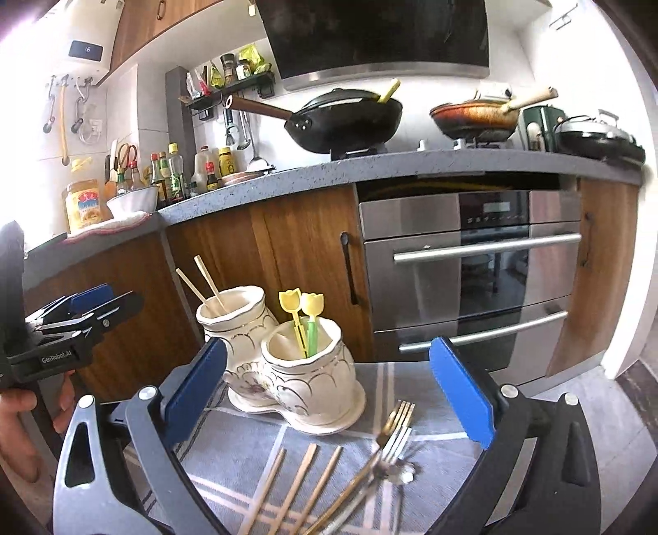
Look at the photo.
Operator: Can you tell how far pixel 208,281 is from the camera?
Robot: 29.1 cm.
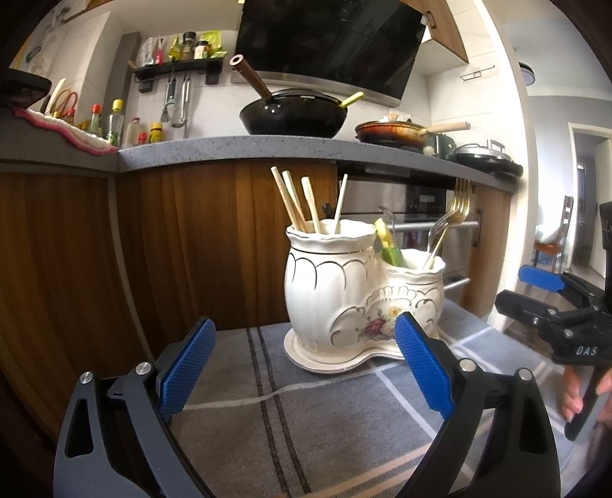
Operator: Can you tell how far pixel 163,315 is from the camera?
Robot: 42.9 cm.
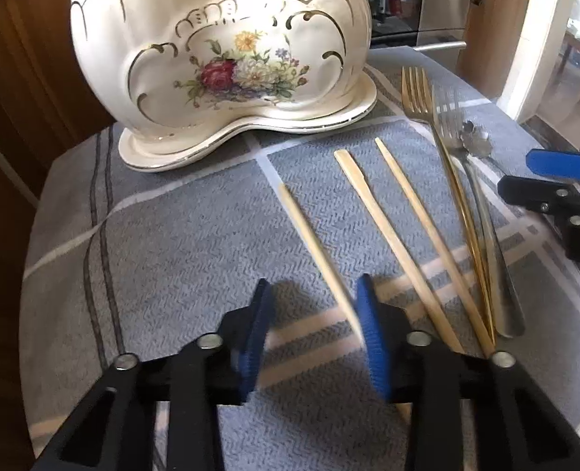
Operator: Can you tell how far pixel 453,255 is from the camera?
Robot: 13.1 cm.
